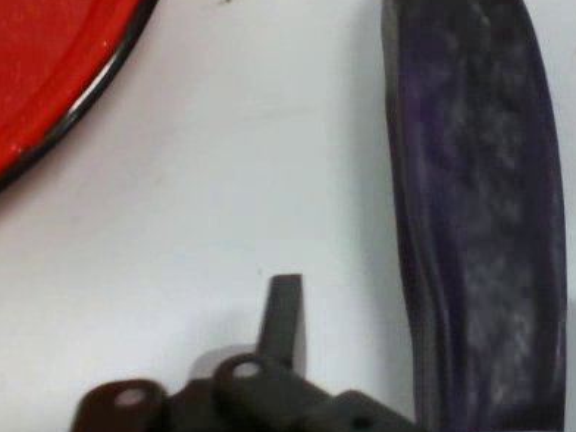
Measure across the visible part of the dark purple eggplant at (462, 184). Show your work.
Real size: about 4.4 cm
Edge pixels: (394, 191), (561, 176)
Apparent size = sqrt((561 - 394)^2 + (191 - 176)^2) = 168 px
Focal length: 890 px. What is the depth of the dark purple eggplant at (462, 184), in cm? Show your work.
Distance from the camera = focal length * real size / apparent size = 890 * 4.4 / 168 = 23.3 cm
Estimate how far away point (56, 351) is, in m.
0.244
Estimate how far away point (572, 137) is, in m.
0.271
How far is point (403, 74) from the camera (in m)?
0.237
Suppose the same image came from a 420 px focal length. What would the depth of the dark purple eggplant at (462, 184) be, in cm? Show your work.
Distance from the camera = focal length * real size / apparent size = 420 * 4.4 / 168 = 11.0 cm
